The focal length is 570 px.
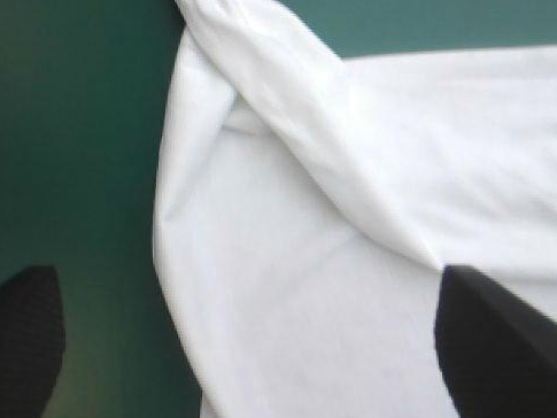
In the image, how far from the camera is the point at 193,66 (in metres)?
0.314

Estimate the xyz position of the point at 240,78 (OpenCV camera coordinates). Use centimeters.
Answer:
(-2.1, -7.3, 31.3)

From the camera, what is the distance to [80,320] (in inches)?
12.46

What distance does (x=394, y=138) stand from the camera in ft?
1.070

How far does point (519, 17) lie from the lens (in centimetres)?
33.3

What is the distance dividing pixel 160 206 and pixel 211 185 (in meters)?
0.032

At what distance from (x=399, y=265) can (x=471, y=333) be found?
21.6cm

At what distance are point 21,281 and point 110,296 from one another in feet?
0.721

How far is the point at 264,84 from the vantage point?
12.39 inches

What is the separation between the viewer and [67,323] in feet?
1.038

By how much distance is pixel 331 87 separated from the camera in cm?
32.5

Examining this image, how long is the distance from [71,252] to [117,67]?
0.110m

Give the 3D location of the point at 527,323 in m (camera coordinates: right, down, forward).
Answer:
(0.040, 0.018, 0.096)

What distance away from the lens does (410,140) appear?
1.070 feet

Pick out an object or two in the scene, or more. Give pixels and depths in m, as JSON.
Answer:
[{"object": "cloth", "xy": [368, 252], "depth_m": 0.322}]
